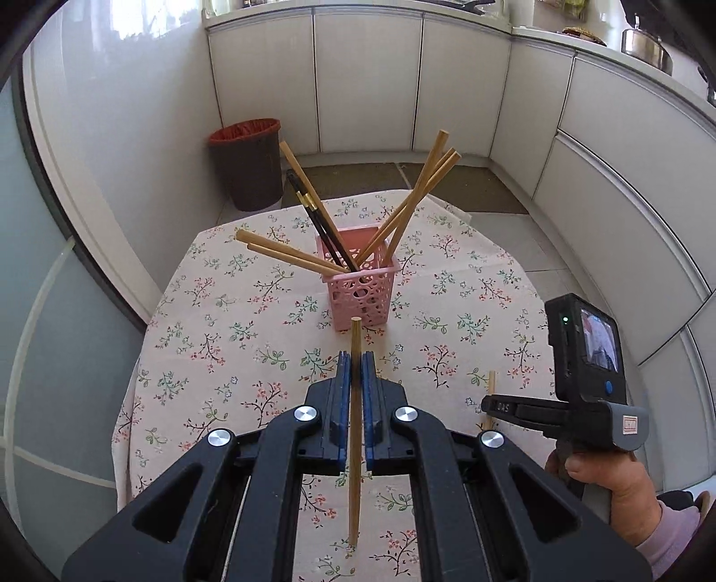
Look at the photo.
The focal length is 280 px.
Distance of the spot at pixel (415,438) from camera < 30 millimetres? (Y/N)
N
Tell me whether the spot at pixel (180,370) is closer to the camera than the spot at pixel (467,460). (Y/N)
N
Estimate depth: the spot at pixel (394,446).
around 69 millimetres
